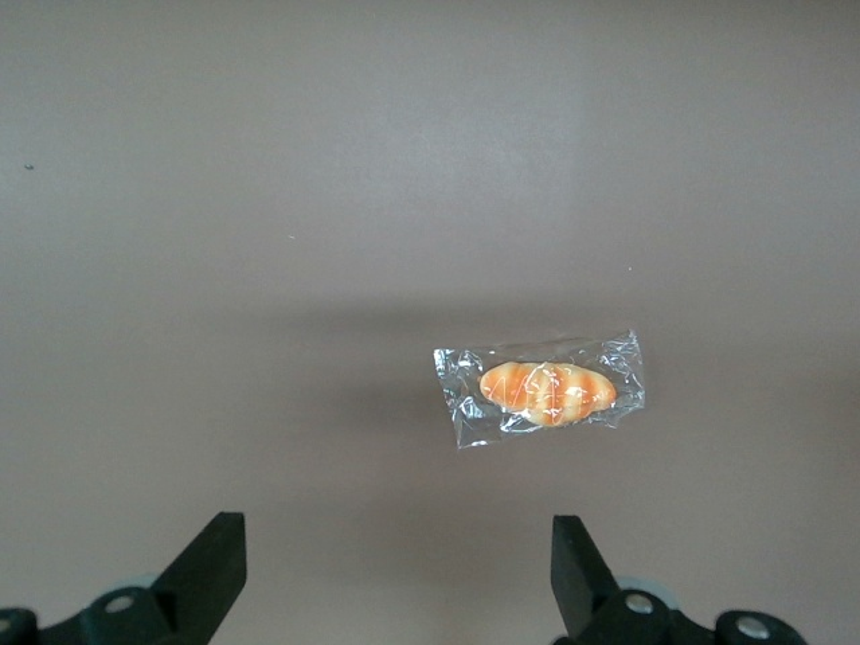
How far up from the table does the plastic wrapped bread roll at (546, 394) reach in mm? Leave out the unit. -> 37
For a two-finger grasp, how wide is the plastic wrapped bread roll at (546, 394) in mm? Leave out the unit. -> 62
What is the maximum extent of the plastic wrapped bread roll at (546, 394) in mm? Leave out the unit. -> 130
